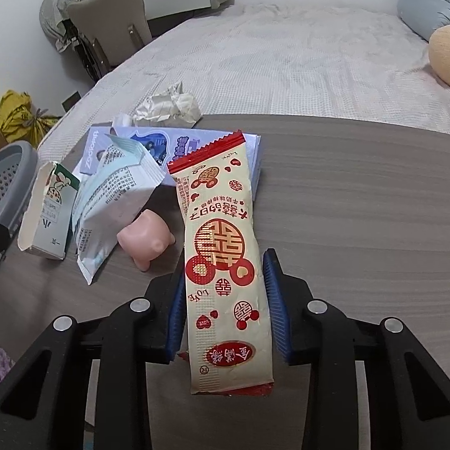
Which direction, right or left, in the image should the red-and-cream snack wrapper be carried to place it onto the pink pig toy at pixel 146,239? Left.
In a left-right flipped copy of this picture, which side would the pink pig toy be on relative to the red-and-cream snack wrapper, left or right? Right.
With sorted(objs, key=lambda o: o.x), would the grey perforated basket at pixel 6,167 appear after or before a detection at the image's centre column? Before.
